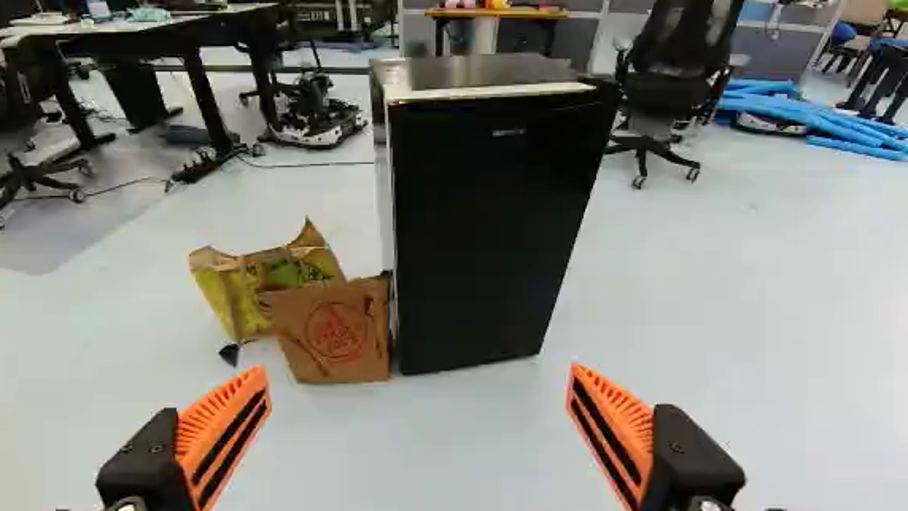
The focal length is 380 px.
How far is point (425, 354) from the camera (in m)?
1.110
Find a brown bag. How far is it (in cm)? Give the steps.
Position in the image: (337, 331)
Edge pixels: (272, 333), (387, 328)
Size in pixels = sqrt((387 - 272)^2 + (333 - 328)^2) = 115 px
Actual size ≈ 32.1 cm
Distance = focal length * actual size / size in pixels = 380 * 32.1 / 115 = 106.1 cm
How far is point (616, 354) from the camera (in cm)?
123.1
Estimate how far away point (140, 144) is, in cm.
268.9
